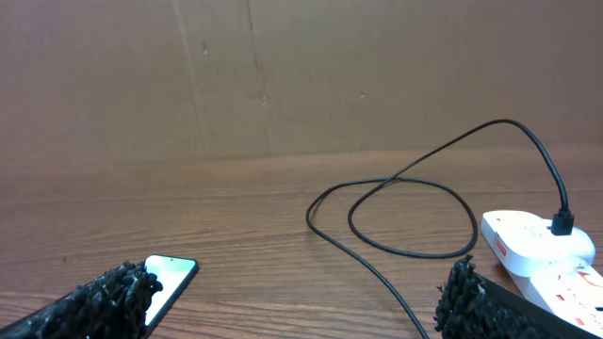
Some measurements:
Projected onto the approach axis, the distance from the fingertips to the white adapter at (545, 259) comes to 13.2 centimeters.
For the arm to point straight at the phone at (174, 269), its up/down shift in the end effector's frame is 18.6 centimeters down.
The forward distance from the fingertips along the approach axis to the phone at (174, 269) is 20.3 centimeters.
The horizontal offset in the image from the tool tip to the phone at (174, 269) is 14.7 centimeters to the left.
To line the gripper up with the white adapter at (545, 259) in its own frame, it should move 20.9 centimeters to the right and 10.7 centimeters down.
